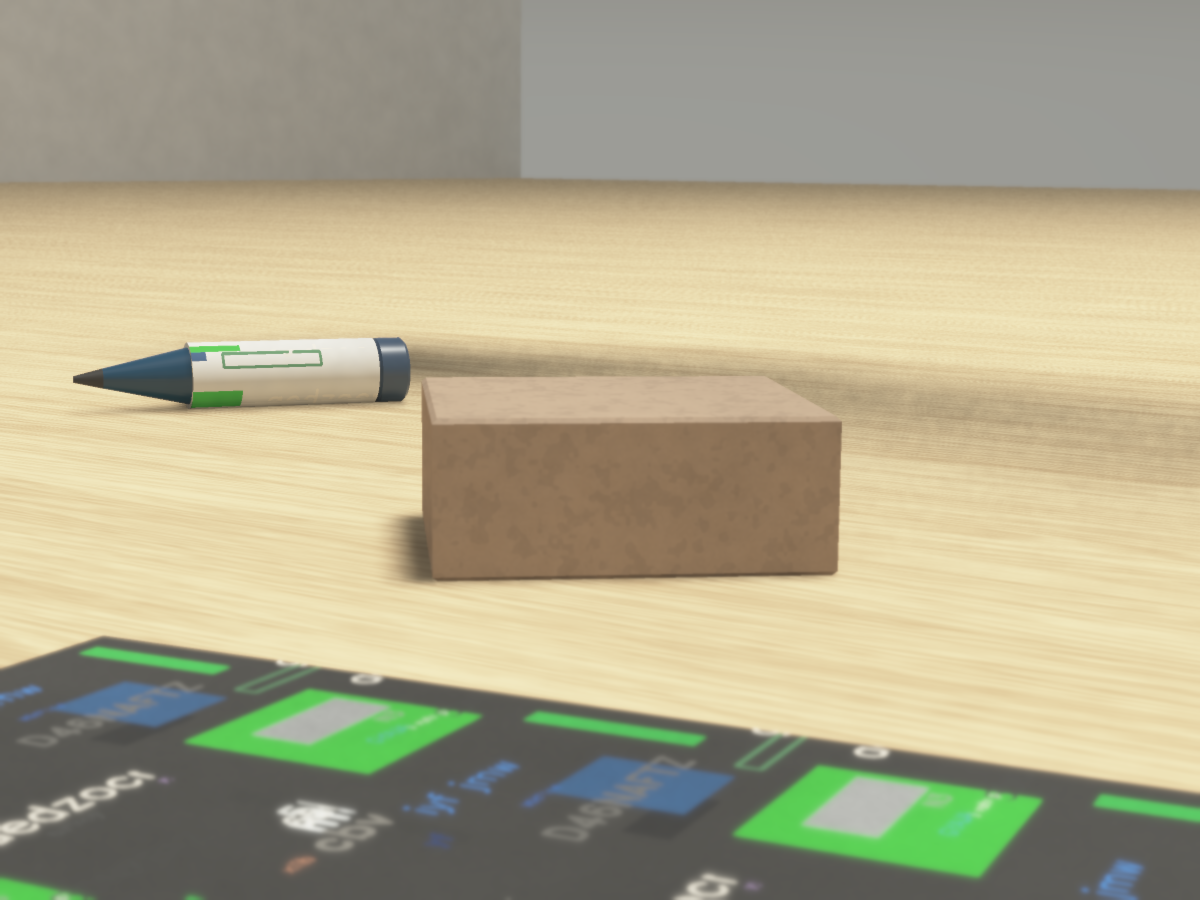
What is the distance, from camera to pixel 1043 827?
174 mm

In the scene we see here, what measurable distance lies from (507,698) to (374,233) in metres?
1.50

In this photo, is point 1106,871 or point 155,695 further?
point 155,695

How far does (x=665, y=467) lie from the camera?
32.0cm

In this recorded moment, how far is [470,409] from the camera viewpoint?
32.7 cm

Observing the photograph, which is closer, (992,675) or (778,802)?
(778,802)

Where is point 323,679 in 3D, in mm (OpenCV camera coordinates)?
(-31, 26, 221)

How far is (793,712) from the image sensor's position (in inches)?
9.70

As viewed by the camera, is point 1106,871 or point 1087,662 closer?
point 1106,871

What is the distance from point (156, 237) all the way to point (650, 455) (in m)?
1.32

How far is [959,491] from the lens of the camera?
0.41 meters

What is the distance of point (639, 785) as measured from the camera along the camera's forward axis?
0.18 meters

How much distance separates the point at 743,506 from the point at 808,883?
165 mm

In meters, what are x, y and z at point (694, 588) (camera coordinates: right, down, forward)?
(0.015, 0.022, 0.316)

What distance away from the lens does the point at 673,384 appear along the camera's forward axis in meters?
0.37

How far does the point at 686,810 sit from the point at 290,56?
188.64 inches

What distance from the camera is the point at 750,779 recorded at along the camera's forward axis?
18.7 centimetres
